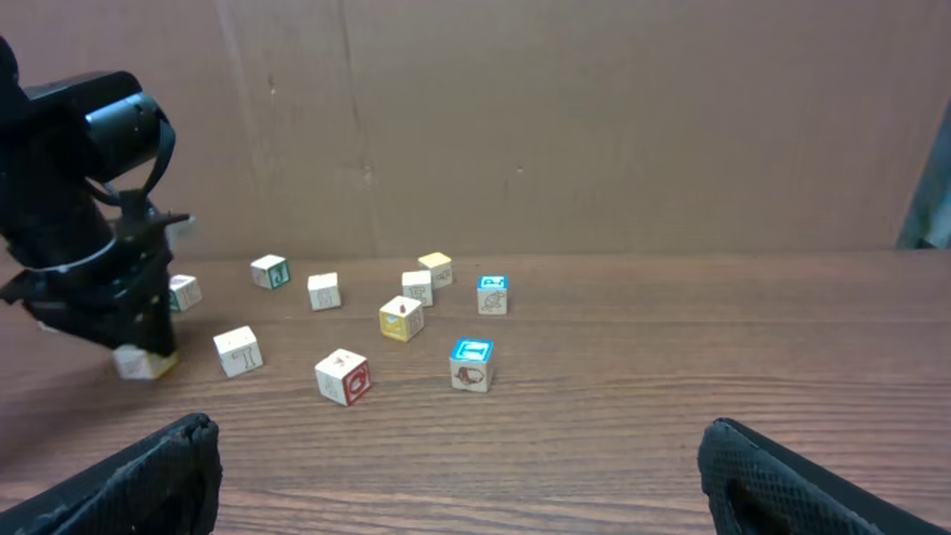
In this picture, how far from the camera is the bee cube at (470,364)?
a) 18.4 centimetres
b) 38.4 centimetres
c) 80.0 centimetres
Answer: b
Which is closer to the gripper's fingertips, the dotted cube at (239,354) or the wooden cube at (342,372)?
a) the wooden cube
b) the dotted cube
Answer: a
